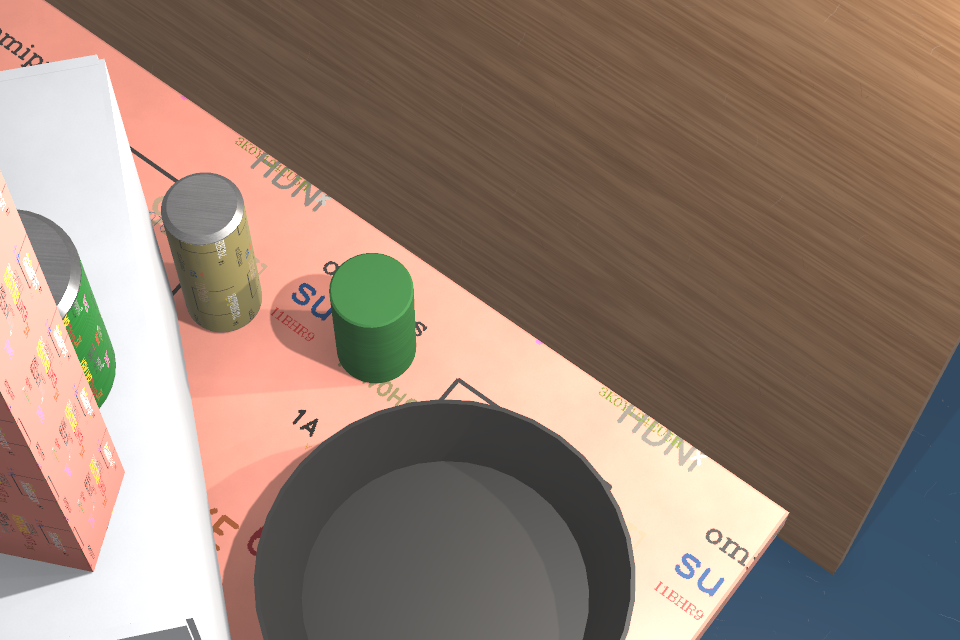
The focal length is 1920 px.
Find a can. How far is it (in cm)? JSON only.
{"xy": [212, 251], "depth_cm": 122.4}
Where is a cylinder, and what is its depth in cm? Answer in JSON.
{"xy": [373, 317], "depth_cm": 123.9}
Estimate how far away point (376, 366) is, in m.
1.289
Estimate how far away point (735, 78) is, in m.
1.451
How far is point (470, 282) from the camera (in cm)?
207.3
